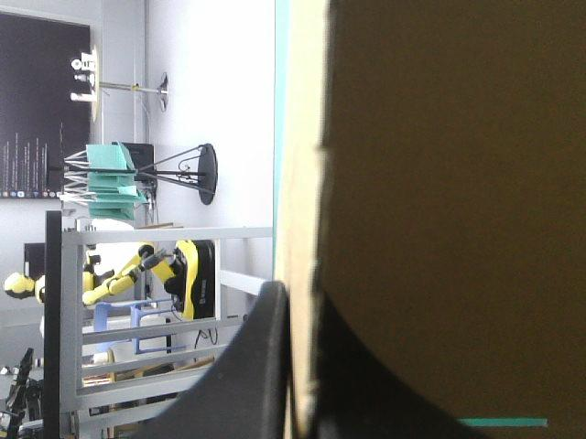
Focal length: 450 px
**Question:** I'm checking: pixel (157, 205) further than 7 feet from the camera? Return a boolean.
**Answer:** True

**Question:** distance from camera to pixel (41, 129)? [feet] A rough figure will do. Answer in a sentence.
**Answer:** The camera is 14 feet from pixel (41, 129).

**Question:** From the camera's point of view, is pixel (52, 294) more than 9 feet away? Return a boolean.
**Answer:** False

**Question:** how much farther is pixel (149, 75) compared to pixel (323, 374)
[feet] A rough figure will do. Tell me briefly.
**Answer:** 16 feet farther.

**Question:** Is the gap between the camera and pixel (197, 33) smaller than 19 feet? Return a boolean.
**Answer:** True

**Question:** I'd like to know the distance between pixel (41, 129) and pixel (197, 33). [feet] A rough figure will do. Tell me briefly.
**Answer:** About 6 feet.

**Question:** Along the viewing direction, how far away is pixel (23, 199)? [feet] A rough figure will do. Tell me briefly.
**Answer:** Estimated at 14 feet.

